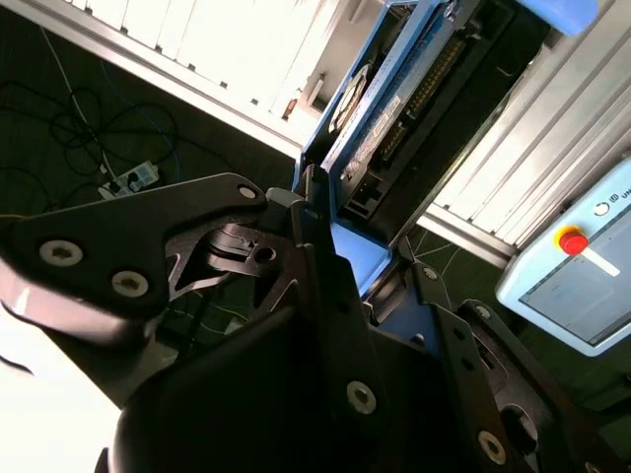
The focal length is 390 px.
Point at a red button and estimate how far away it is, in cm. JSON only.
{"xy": [573, 241], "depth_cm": 47.4}
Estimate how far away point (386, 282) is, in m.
0.14
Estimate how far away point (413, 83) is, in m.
0.12
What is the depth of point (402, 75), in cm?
13.0
